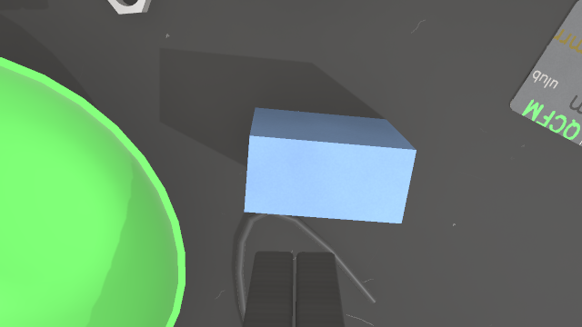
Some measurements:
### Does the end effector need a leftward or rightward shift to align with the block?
right

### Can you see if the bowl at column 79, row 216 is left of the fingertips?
yes

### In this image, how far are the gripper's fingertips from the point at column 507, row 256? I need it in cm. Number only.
17.5

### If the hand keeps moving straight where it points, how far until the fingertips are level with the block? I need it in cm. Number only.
6.6

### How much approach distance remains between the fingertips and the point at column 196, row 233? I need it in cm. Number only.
10.9

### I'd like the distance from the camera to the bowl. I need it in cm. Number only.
21.3

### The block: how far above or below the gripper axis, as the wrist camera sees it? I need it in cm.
up by 0.4

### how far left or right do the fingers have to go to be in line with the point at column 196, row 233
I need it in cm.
left by 5.0

